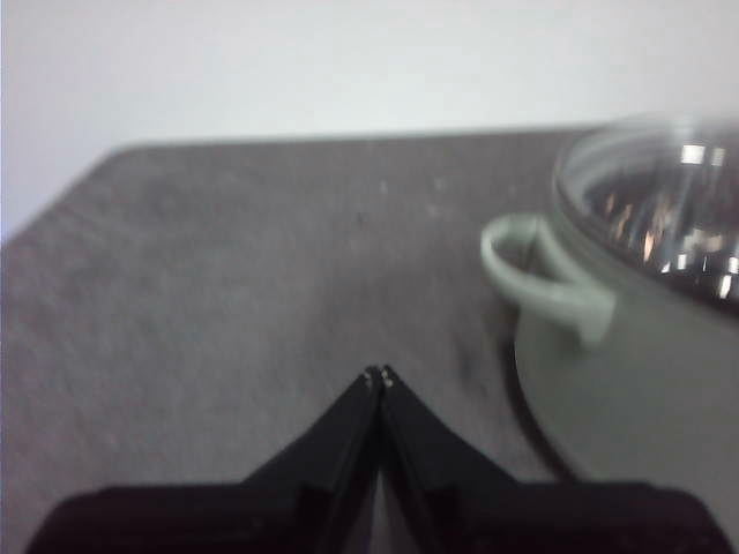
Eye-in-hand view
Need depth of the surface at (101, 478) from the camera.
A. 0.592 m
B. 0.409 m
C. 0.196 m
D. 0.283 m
D
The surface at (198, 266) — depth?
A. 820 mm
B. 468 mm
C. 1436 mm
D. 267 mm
B
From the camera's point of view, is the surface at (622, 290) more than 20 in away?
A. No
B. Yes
A
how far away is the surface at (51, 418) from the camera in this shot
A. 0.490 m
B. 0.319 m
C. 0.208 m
B
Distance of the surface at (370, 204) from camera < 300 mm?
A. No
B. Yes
A
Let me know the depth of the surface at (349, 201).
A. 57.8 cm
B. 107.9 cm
A
